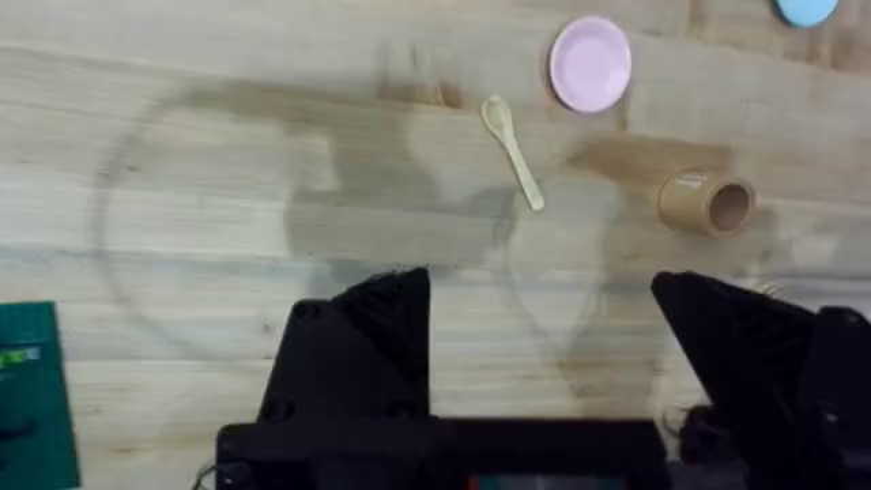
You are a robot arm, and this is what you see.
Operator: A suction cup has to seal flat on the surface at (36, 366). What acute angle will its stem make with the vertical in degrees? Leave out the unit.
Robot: 3
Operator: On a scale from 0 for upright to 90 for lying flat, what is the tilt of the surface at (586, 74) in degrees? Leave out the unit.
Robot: 87
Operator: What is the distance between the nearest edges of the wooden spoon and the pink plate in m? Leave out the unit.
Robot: 0.041
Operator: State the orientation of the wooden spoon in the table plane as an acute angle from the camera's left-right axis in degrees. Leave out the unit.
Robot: 58
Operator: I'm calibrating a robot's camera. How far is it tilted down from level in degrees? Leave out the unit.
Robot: 70
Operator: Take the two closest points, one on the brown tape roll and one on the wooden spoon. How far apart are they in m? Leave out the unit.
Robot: 0.119
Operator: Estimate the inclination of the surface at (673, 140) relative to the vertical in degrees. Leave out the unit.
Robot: 90
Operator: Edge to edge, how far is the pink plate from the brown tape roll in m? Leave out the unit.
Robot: 0.096
